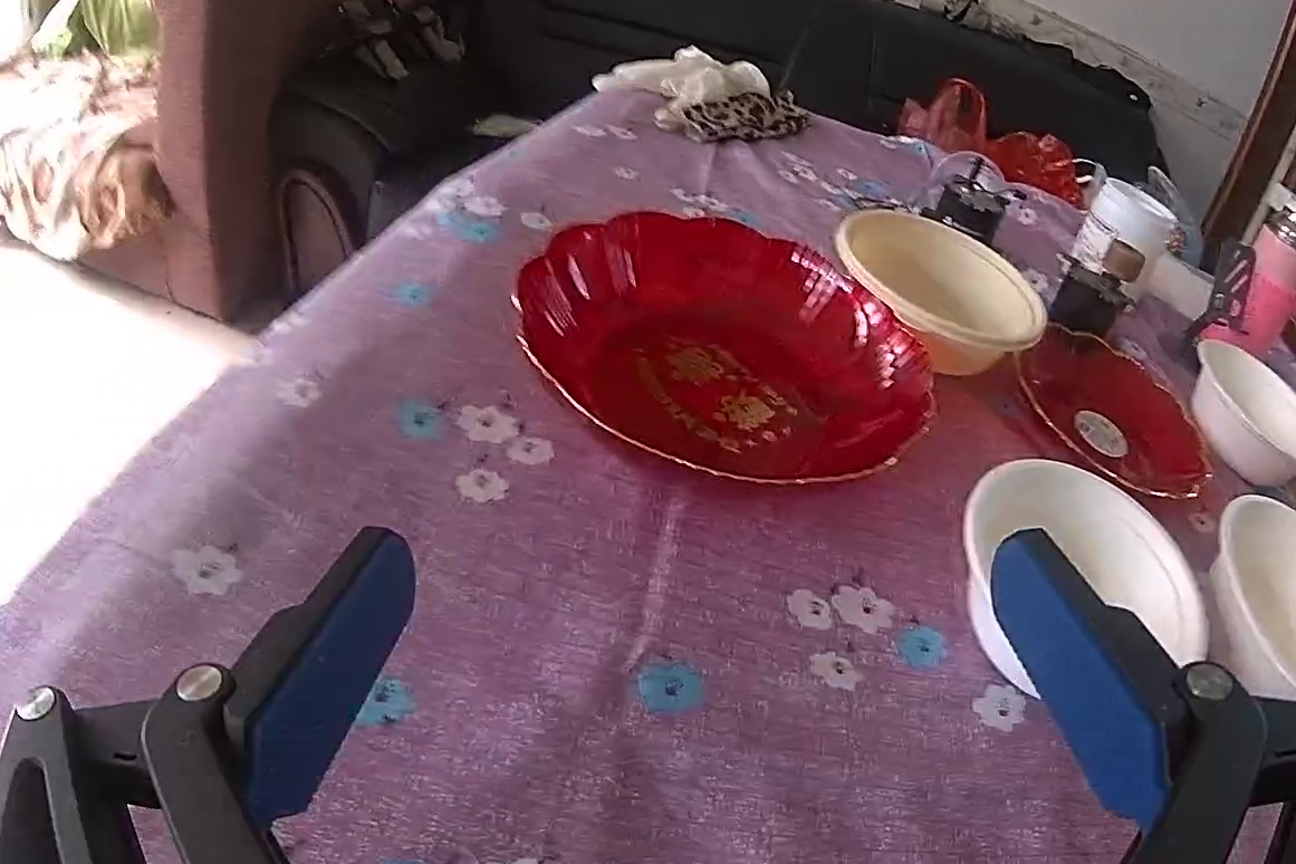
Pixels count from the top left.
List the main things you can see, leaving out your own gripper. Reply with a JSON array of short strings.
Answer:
["table with purple floral tablecloth", "large red scalloped dish", "smaller red dish", "cream-yellow bowl", "white bowls", "red plastic bags", "white plastic bag", "leopard-print cloth", "pink bottle", "white cup-like container", "black sofa"]
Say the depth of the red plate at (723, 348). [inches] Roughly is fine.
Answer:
approx. 15 inches
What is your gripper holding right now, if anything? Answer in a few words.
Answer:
Nothing, it's open and empty
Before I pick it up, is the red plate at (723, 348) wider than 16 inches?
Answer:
no
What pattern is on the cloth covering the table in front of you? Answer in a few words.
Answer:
White and blue flowers
